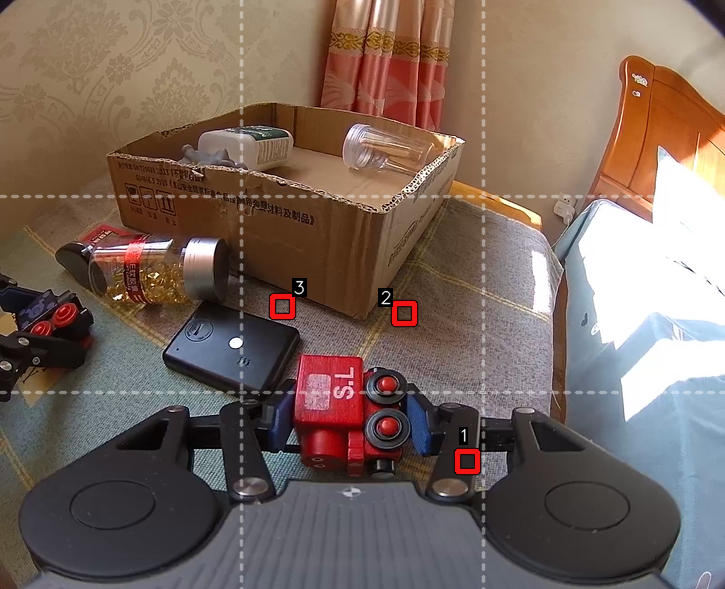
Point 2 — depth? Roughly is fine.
221 mm
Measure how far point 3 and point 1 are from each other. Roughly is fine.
168 mm
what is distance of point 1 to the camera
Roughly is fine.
65 mm
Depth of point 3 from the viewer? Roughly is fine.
214 mm
